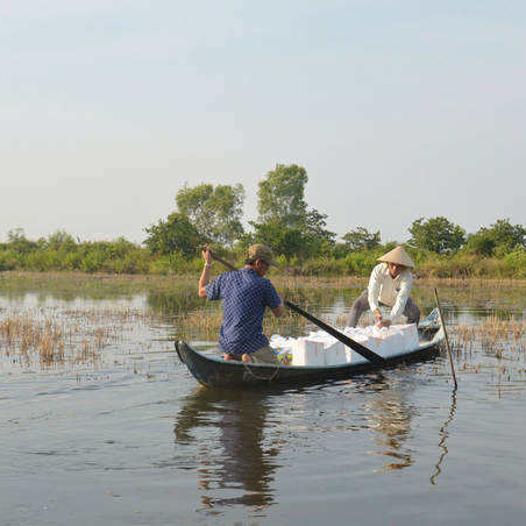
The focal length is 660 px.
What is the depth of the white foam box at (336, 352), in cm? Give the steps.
Endpoints: (336, 342), (336, 365)
True size: about 26.4 cm
Apparent size = 365 - 342 = 23 px
Distance = focal length * true size / apparent size = 660 * 26.4 / 23 = 757.6 cm
